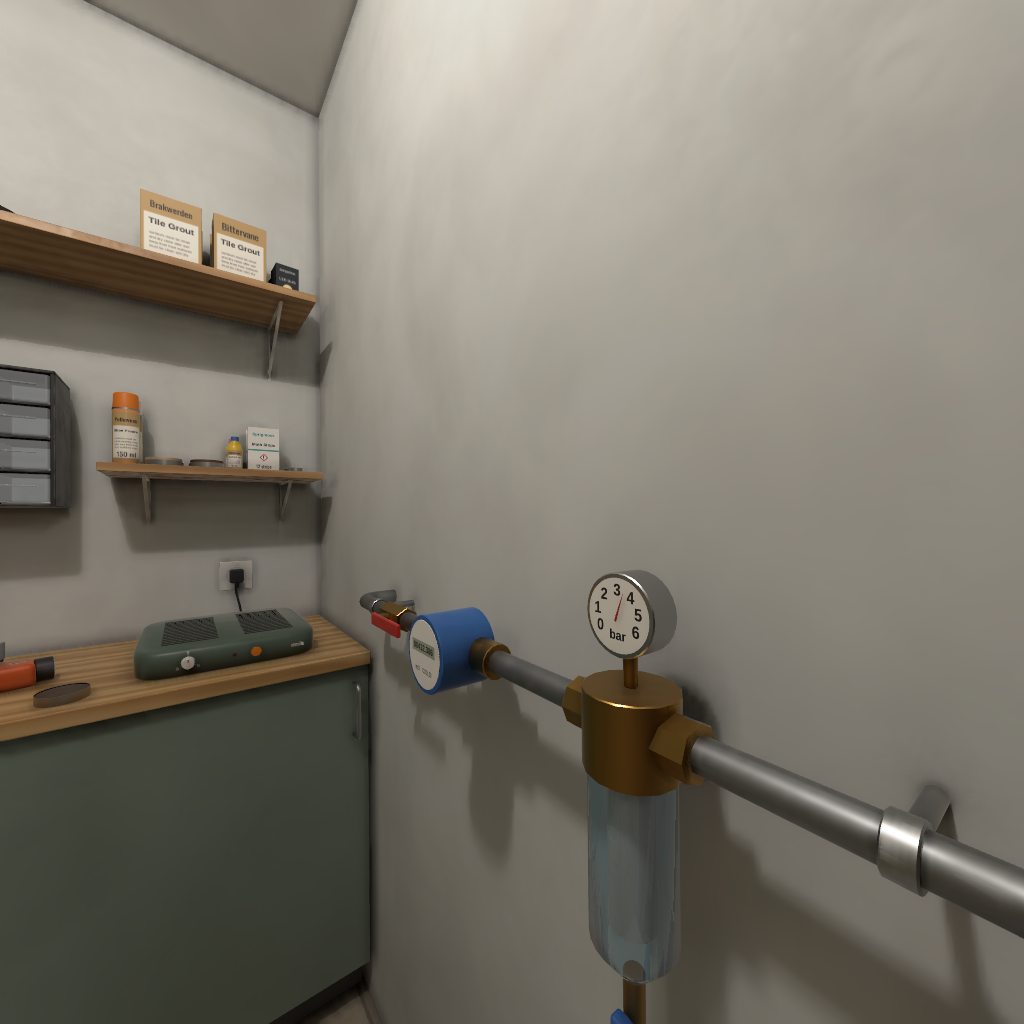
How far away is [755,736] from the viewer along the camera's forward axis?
34.7 centimetres

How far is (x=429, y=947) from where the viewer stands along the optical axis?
0.813 metres

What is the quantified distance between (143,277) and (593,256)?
118.7cm

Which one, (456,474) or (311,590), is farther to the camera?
(311,590)

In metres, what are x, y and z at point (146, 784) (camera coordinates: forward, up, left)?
(0.809, -0.504, 0.675)

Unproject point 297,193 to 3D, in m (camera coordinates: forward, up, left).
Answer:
(1.418, 1.032, 0.695)

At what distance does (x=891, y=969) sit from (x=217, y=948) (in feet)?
3.835

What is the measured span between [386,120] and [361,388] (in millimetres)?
582

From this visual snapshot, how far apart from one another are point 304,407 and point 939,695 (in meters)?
1.555

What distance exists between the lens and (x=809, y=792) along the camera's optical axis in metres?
0.250

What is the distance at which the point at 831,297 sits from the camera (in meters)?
0.305

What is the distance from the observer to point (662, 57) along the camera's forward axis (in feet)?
1.350

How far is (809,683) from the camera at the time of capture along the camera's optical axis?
316 millimetres

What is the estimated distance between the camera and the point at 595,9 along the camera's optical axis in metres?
0.478

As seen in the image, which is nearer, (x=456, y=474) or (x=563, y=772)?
(x=563, y=772)

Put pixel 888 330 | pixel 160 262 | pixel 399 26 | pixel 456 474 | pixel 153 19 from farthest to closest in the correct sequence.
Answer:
1. pixel 153 19
2. pixel 160 262
3. pixel 399 26
4. pixel 456 474
5. pixel 888 330

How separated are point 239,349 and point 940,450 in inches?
61.95

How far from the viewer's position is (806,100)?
0.317m

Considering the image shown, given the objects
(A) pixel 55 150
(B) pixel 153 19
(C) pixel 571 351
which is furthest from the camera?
(B) pixel 153 19

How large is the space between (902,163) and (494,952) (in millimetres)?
977

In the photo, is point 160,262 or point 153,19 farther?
point 153,19

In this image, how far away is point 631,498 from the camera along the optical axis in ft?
1.450

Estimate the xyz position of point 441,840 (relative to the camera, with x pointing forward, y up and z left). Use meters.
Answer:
(0.774, -0.581, 0.125)
